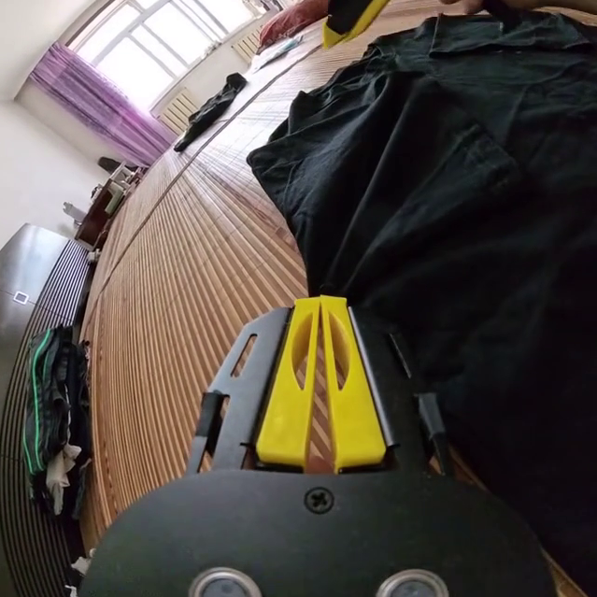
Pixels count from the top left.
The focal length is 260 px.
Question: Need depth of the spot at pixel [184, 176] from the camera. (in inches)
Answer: 30.7 in

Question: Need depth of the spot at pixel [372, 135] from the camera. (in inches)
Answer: 11.3 in

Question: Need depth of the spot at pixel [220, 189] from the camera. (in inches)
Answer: 20.9 in

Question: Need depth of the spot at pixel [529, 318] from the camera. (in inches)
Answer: 5.2 in

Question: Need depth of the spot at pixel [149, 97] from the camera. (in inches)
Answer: 139.9 in

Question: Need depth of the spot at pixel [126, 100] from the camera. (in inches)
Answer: 126.9 in

